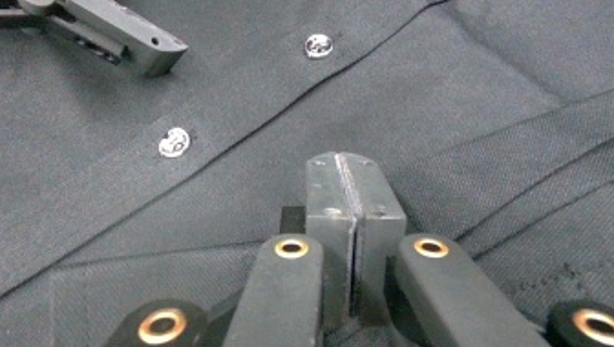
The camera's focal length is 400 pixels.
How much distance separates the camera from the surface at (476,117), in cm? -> 13.1cm
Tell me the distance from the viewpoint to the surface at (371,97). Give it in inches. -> 5.5in
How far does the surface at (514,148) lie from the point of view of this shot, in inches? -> 4.9in
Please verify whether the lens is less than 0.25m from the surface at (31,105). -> yes
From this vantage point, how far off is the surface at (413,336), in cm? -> 7.1cm
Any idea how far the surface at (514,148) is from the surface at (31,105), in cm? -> 18.0cm
